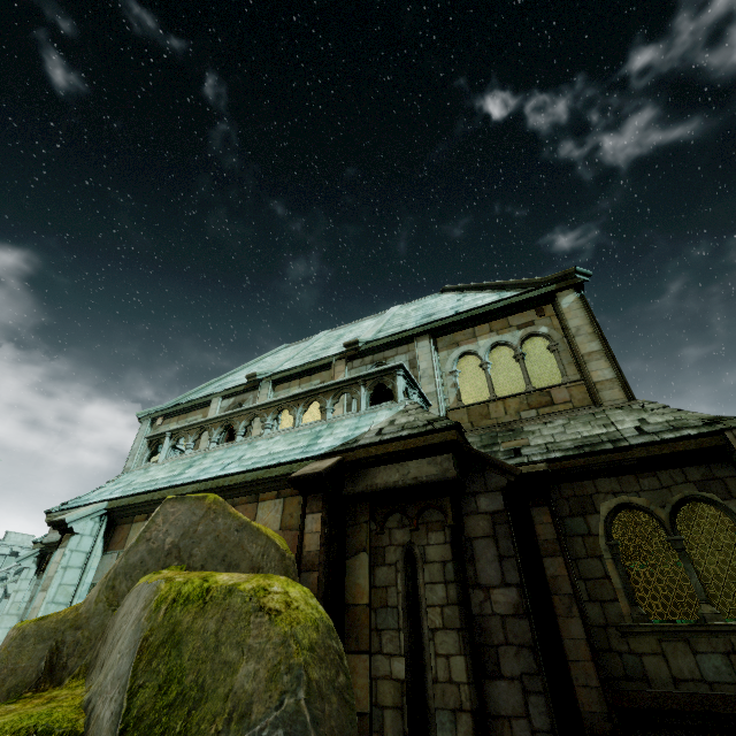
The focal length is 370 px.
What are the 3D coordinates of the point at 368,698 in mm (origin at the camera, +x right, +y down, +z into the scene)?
(8, 4534, 5047)

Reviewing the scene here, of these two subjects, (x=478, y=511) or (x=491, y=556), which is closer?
(x=491, y=556)

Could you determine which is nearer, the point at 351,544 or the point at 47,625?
the point at 47,625

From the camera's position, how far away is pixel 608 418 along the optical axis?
317 inches

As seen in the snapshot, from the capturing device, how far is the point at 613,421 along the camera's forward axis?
25.9 feet

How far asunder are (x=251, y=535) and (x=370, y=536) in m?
2.08

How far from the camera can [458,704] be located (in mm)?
4664

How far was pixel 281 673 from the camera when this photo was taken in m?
2.61

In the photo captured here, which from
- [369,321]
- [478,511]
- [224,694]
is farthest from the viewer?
[369,321]

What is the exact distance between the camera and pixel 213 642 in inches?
115

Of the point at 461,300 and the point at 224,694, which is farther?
the point at 461,300

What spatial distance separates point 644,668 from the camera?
554cm

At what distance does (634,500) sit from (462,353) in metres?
5.77

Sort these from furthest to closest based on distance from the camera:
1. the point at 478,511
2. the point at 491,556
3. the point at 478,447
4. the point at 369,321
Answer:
the point at 369,321
the point at 478,447
the point at 478,511
the point at 491,556

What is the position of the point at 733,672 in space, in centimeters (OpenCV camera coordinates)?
(510, 425, 514)

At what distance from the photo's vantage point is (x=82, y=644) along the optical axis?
4047 millimetres

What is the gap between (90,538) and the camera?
29.3ft

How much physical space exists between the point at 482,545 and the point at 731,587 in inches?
210

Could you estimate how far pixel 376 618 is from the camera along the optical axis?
220 inches

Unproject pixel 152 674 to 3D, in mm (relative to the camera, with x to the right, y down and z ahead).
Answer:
(-1587, 2256, 2709)

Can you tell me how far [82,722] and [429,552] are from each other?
14.2 ft

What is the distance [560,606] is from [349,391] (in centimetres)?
602

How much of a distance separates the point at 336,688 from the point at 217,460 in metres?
7.57
